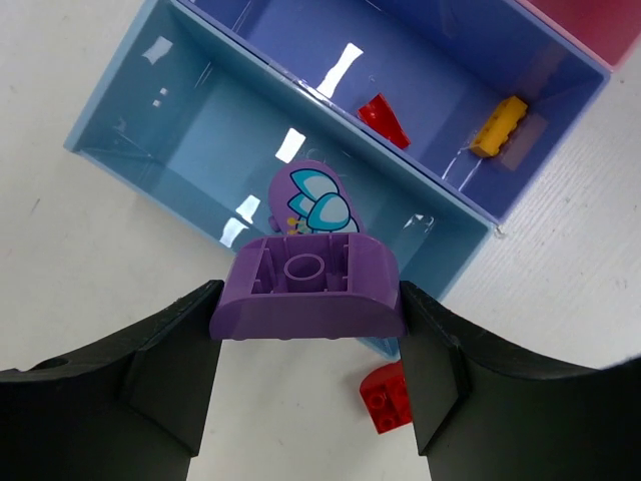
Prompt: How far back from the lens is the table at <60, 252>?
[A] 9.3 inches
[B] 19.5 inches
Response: A

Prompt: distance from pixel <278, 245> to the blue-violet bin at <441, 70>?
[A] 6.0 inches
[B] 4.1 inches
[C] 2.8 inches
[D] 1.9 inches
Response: A

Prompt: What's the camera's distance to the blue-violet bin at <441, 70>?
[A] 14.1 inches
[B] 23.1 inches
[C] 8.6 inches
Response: C

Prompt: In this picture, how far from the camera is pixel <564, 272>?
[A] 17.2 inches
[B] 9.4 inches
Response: B

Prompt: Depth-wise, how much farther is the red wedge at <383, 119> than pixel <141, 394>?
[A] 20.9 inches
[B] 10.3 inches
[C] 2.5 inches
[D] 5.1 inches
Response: D

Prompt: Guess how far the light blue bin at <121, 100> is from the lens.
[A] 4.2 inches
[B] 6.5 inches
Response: B

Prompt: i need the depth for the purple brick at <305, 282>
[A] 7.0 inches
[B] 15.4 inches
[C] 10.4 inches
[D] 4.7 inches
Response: D

